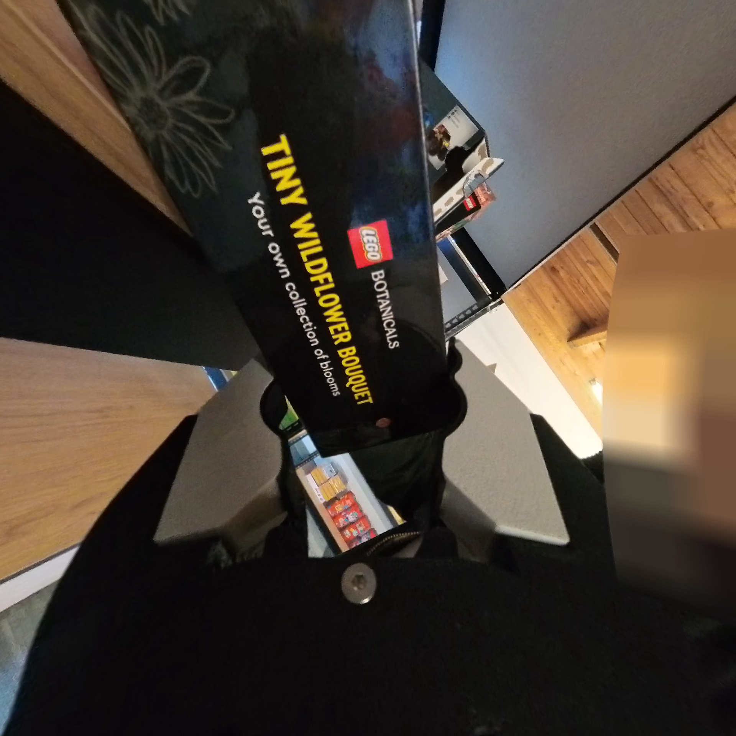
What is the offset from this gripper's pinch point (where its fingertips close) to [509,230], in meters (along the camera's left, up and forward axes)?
(-0.425, 0.399, 0.773)

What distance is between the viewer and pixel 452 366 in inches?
4.61

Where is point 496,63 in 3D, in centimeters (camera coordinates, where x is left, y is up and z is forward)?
(-27.3, 64.8, 65.7)

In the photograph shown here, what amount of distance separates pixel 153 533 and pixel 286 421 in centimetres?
118.2

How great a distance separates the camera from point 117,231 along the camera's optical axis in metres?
0.074

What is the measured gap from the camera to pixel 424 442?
411 mm

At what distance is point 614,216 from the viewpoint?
7.915 feet

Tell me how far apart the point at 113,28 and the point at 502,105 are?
0.911 meters

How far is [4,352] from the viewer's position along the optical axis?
1.809ft

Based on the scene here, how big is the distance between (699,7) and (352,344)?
64.9 cm

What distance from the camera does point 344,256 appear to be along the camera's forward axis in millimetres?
85

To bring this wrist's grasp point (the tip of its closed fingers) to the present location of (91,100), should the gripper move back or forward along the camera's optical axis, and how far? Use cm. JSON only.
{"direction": "back", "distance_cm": 9.9}

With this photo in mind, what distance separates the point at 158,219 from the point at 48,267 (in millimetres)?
26

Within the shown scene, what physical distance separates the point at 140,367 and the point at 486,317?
3311 mm

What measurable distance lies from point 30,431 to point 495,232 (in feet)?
3.983

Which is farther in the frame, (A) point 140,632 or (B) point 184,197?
(B) point 184,197

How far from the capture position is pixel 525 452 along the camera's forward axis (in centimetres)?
7.7

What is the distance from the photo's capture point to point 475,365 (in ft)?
0.365

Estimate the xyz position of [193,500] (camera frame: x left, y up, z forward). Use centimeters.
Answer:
(3.8, -2.9, 6.7)

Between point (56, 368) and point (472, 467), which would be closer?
point (472, 467)

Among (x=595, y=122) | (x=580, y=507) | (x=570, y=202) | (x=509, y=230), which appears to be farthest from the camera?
(x=509, y=230)

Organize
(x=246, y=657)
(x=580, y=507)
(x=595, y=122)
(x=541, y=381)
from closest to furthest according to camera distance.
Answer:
(x=246, y=657) < (x=580, y=507) < (x=595, y=122) < (x=541, y=381)

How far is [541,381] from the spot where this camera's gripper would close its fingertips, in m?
3.750

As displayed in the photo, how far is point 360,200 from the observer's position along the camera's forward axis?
0.076m

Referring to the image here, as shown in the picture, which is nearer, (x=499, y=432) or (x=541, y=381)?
(x=499, y=432)

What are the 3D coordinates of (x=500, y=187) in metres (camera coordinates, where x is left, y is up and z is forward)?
(-0.366, 0.501, 0.856)

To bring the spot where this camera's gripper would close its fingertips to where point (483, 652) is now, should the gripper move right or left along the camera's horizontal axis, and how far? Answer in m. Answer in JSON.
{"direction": "right", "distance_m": 0.017}
